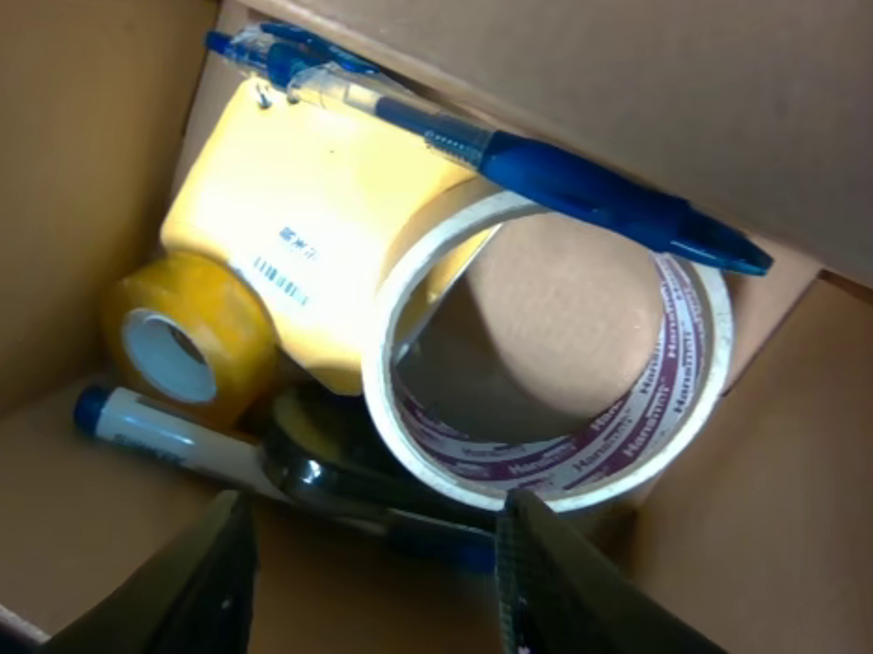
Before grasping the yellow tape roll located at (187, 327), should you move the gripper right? No
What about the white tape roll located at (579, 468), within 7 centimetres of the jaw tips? No
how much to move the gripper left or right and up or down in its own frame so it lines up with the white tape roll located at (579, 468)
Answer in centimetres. right: 5.6, down: 3.5
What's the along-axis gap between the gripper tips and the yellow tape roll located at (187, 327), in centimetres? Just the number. 8.8
